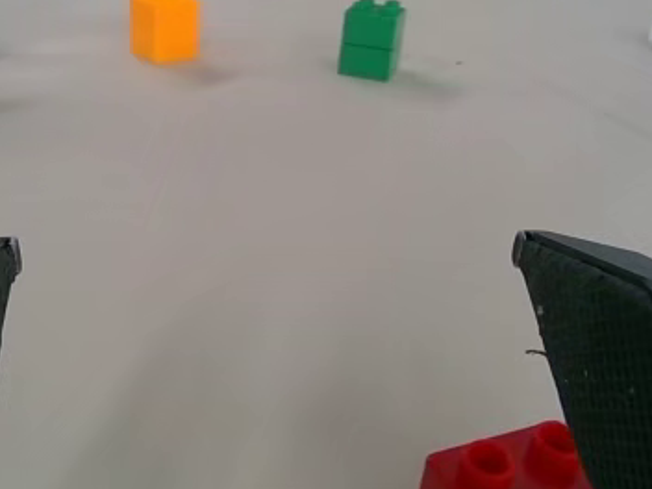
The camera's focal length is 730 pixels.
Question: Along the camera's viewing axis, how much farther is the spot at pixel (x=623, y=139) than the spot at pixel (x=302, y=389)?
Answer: 7.4 inches

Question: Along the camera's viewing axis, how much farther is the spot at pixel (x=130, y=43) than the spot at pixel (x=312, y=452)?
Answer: 10.1 inches

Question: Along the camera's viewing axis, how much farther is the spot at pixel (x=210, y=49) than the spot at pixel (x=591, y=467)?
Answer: 14.8 inches

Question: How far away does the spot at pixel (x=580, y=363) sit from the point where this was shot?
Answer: 3.7 inches

